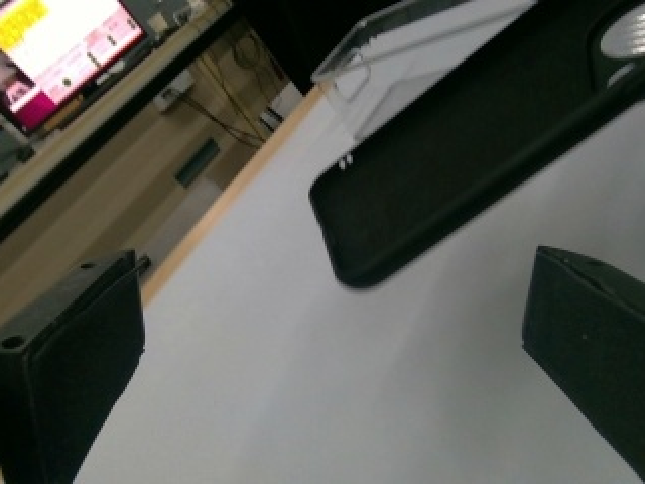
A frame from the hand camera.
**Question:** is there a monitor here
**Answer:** Yes

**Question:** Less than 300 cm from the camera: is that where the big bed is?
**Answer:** This image doesn't seem to have a big bed in it.

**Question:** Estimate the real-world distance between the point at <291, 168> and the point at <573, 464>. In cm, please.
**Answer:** They're about 36.4 cm apart.

